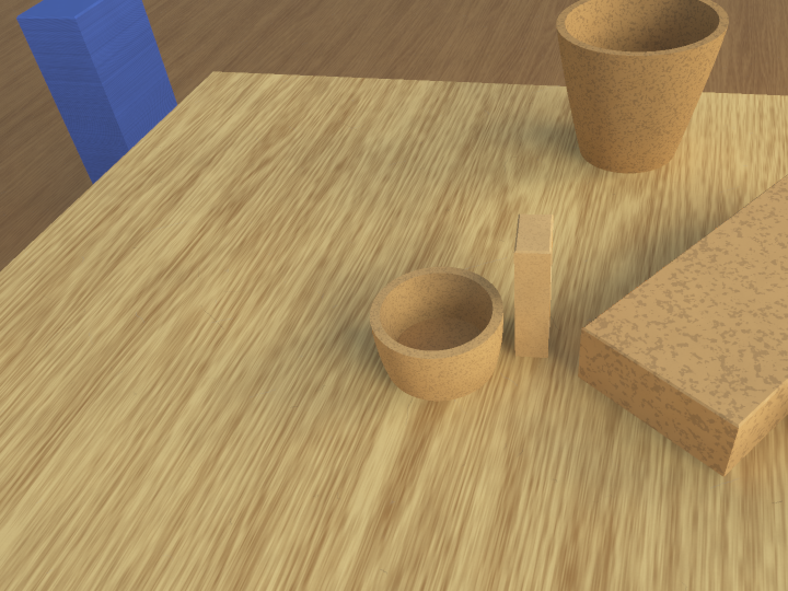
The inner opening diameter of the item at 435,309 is 0.05 m.
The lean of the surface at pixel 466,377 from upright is 7 degrees.
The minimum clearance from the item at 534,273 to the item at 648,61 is 0.12 m.
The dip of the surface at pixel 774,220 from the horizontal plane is 0 degrees.
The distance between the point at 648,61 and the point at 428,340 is 0.19 m.
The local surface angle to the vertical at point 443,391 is 10 degrees.
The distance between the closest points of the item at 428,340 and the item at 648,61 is 0.15 m.
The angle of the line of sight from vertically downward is 49 degrees.
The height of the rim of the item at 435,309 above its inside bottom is 0.03 m.
